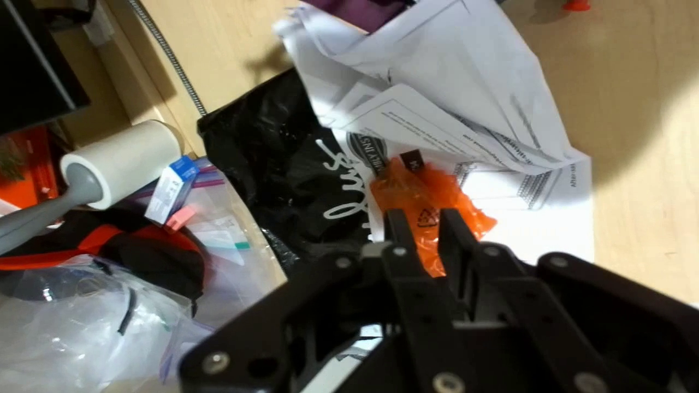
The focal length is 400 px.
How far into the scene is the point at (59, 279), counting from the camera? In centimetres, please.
Estimated at 50.7 centimetres.
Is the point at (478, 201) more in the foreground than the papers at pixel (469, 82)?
No.
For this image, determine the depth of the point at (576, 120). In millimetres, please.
The point at (576, 120) sits about 340 millimetres away.
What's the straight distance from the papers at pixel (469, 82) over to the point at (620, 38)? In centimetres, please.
Close to 12.7 centimetres.
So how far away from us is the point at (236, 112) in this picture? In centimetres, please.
Its depth is about 40.4 centimetres.
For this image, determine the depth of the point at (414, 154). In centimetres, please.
Close to 36.7 centimetres.
